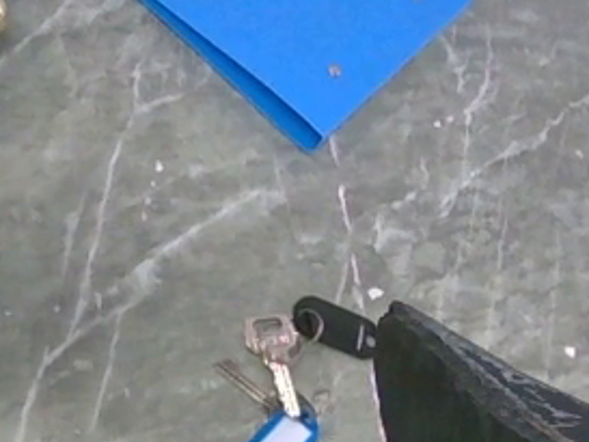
[INFO] depth order the point at (206,281) vs the point at (406,152) - farther: the point at (406,152)
[INFO] camera depth of the black-headed key seen at (333,326): 18.5 inches
[INFO] the point at (169,188) distance from lens: 18.6 inches
[INFO] camera-to-point at (100,24) distance: 19.8 inches
[INFO] the point at (33,52)–the black-headed key seen at (333,326) distance: 8.3 inches
[INFO] depth at the point at (89,141): 18.4 inches
